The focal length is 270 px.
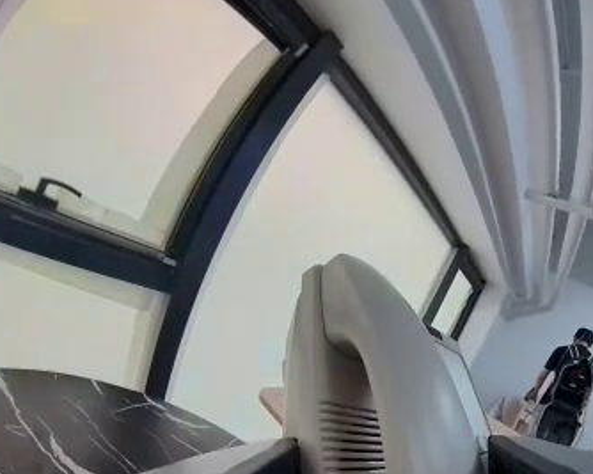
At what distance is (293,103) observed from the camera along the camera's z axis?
858 millimetres

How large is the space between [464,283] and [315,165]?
1.898 m

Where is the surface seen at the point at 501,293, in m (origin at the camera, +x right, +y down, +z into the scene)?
(2.040, 0.494, 2.132)

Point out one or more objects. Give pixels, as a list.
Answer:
- person [565,386]

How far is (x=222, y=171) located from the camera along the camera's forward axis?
32.42 inches

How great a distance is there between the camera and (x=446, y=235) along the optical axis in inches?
68.26

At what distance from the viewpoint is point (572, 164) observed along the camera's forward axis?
843 millimetres

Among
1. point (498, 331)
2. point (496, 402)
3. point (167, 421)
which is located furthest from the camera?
point (498, 331)

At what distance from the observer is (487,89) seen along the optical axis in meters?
0.873

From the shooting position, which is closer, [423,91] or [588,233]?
[423,91]

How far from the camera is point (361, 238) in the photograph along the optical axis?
1.299 metres

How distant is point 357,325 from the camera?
97 mm

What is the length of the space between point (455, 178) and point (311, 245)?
2.471 ft

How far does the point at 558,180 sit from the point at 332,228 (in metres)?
1.142

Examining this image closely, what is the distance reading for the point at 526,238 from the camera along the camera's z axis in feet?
5.018

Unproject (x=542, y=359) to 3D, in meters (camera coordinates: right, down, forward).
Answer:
(2.767, 1.313, 1.970)

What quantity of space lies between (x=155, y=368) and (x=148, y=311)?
171 millimetres

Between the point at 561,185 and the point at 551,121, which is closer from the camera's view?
the point at 551,121
